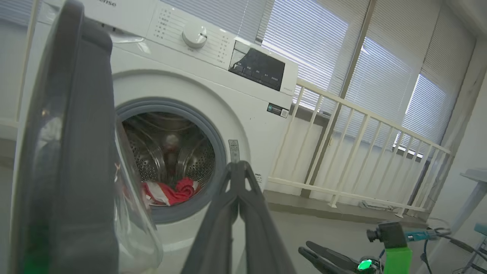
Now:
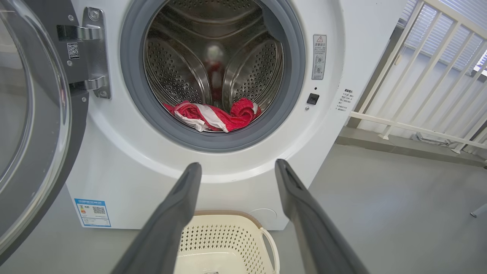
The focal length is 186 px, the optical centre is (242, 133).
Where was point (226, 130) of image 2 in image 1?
[169, 204]
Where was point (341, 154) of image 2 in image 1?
[296, 223]
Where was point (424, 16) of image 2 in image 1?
[343, 111]
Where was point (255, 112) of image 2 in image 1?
[194, 188]
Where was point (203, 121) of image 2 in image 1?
[149, 197]
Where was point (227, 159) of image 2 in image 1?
[166, 230]
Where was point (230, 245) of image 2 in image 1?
out of view
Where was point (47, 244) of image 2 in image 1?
out of view
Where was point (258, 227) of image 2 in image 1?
out of view
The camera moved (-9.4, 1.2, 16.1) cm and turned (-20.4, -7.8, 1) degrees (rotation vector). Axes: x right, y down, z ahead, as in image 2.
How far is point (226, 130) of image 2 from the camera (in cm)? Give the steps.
Same point in image 1: (169, 204)
Lens distortion: small
Corrected for the turn = (169, 204) rotated by (20.4, 7.8, -1) degrees = (201, 134)
Shift in x = 201 - 226 = -25 px
Pixels from centre = 201 - 242 = -41 px
Depth = (focal length * move right - pixels from centre * move ahead) / shift = (186 * (-9.4) - (-41) * 16.1) / (-25) = (-1748.4 - (-660.1)) / (-25) = -1088.3 / (-25) = 43.5 cm
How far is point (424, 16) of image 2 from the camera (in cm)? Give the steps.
Same point in image 1: (343, 111)
Lens distortion: too large to triangulate
Estimated depth ≈ 96.6 cm
